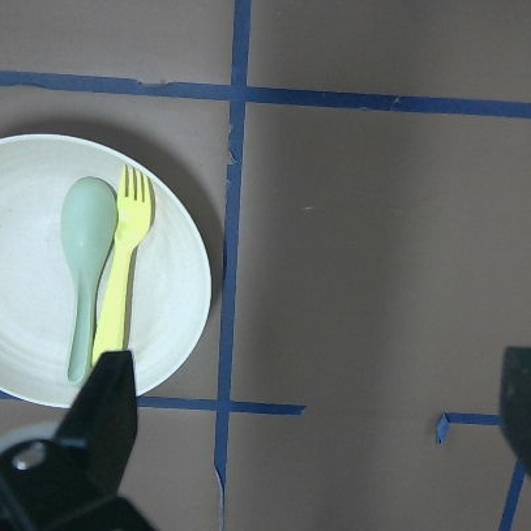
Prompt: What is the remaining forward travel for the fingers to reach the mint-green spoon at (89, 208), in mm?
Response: 237 millimetres

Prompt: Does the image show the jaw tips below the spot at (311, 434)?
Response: no

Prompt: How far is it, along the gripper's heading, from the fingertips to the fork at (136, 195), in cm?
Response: 24.1 centimetres

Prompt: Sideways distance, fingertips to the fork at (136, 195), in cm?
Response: left: 10.6 centimetres

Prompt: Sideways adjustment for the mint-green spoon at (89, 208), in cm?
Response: left: 13.6 centimetres

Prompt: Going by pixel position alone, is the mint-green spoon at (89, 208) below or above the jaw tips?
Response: above

